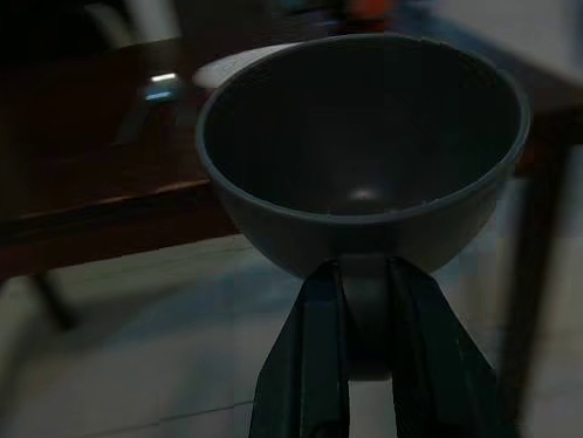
1. What's the range from the camera to the surface at (391, 254)? No need to be exact.
10 centimetres
2. Relative to the camera, is the surface at (463, 196) nearer than the surface at (266, 417)?
no
3. Estimate the distance from the camera to the surface at (444, 244). No need to be exact.
11 centimetres
4. camera to the surface at (301, 157) distance pls
No need to be exact.
17 centimetres
5. Which is the more distant of the surface at (130, 225) and the surface at (389, 254)?
the surface at (130, 225)
6. Say how far the surface at (391, 254) is from the surface at (301, 157). No need to be exact.
8 centimetres
7. Checking: how far is the surface at (130, 225) from the surface at (266, 417)? No need to be exact.
38 centimetres
